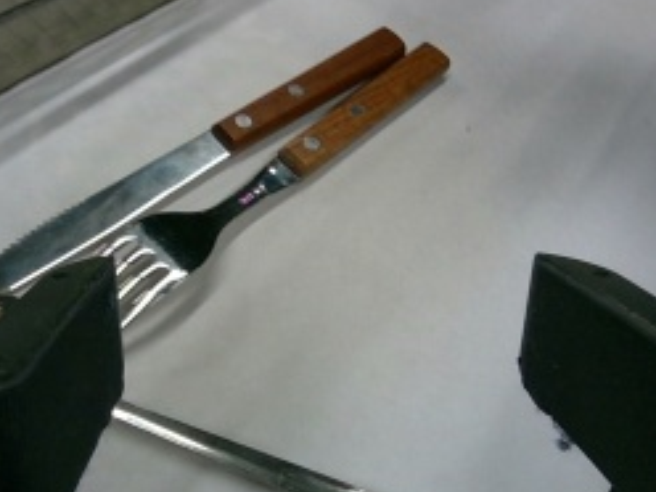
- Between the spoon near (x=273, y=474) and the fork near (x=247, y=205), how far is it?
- 87 millimeters.
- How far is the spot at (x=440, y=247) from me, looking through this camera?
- 214 millimeters.
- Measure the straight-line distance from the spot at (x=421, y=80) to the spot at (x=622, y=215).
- 99 millimeters.
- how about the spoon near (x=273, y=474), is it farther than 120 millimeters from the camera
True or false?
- True.
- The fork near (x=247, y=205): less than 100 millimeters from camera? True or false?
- False.
